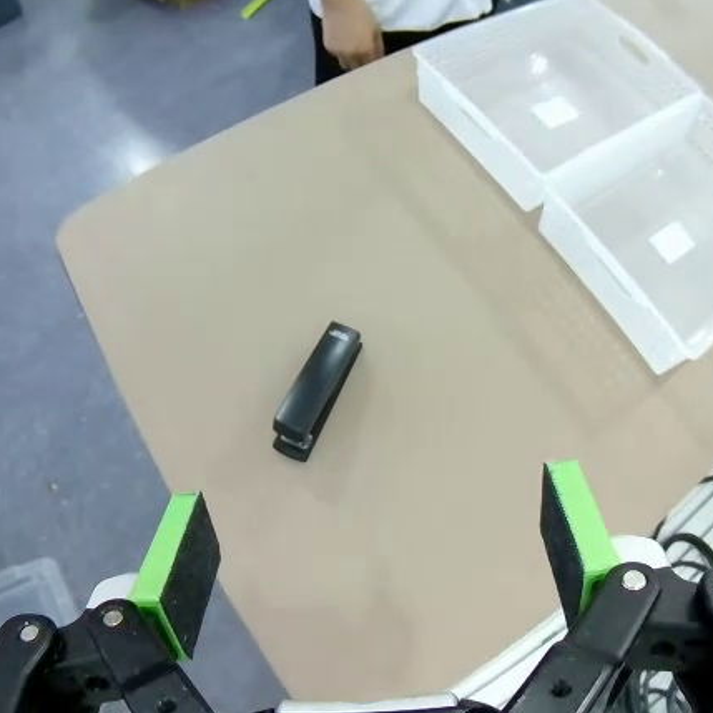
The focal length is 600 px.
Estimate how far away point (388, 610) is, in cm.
45.1
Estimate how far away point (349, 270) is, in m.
0.581
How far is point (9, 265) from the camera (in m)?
1.718
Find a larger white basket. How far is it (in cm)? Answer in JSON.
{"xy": [547, 83], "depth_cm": 67.4}
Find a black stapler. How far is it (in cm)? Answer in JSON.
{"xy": [303, 414], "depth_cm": 47.1}
